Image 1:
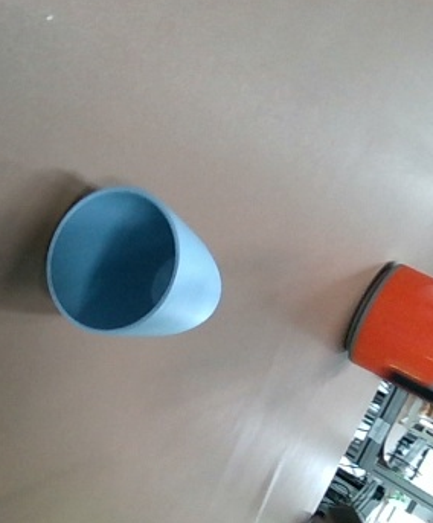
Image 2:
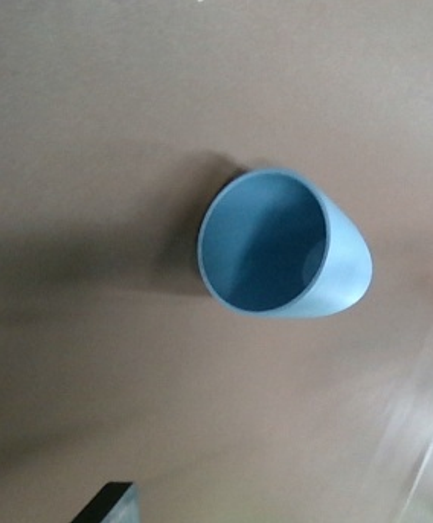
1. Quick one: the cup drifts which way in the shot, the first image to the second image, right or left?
Right
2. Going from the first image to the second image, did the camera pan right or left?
Left
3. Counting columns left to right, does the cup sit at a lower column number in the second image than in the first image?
No
